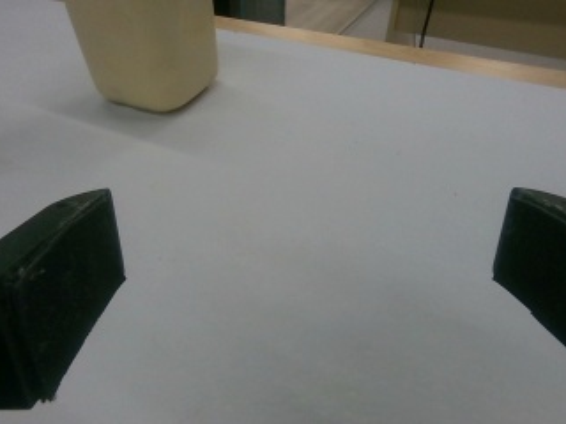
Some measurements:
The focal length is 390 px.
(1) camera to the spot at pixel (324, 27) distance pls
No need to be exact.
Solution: 2432 mm
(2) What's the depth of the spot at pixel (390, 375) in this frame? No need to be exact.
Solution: 154 mm
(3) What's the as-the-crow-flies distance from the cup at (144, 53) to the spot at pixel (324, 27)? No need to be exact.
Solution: 2442 mm
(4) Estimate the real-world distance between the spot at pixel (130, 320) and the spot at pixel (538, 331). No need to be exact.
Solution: 181 mm
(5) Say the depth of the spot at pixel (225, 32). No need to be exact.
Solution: 441 mm
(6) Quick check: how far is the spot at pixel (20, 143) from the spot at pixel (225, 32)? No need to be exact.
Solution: 261 mm
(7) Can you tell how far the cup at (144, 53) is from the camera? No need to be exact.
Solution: 264 mm
